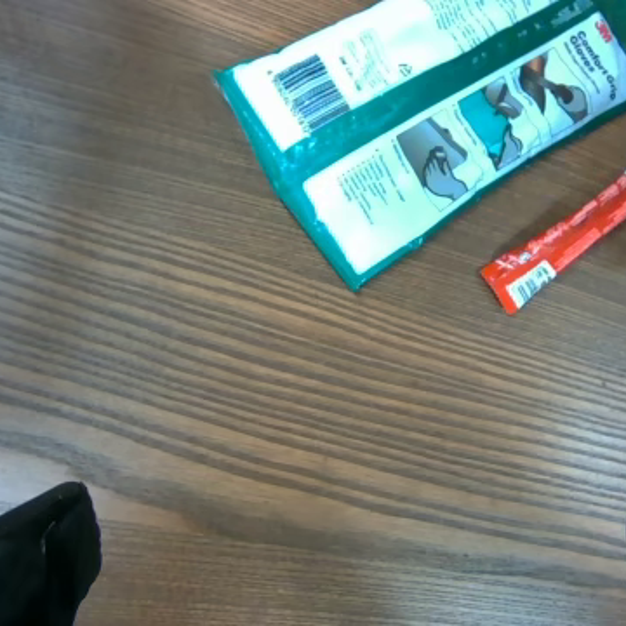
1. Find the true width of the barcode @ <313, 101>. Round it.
0.03 m.
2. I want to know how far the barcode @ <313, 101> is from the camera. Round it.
0.31 m.
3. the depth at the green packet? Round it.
0.33 m.
